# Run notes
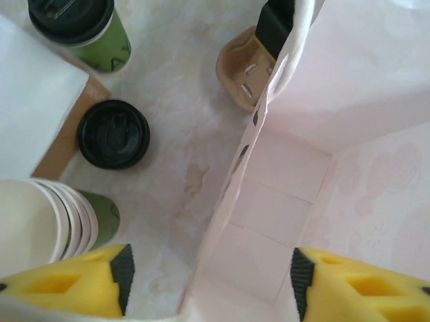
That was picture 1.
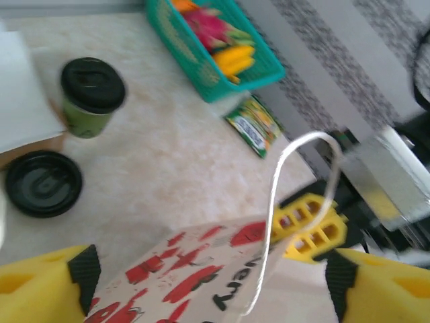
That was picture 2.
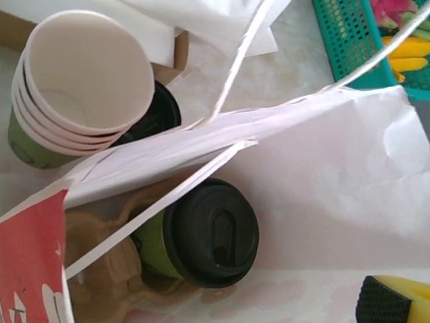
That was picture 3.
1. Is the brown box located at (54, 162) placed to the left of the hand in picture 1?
Yes
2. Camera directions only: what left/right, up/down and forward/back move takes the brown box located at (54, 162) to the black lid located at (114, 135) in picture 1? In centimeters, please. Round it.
7 centimetres to the right, 4 centimetres up, 1 centimetre forward
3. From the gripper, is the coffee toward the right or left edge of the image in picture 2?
Left
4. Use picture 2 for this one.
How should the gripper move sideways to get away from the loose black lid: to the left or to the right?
Right
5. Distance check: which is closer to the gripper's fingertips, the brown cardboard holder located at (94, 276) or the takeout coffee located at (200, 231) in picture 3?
The takeout coffee
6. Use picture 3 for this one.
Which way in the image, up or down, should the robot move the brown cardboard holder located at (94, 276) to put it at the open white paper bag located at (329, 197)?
Up
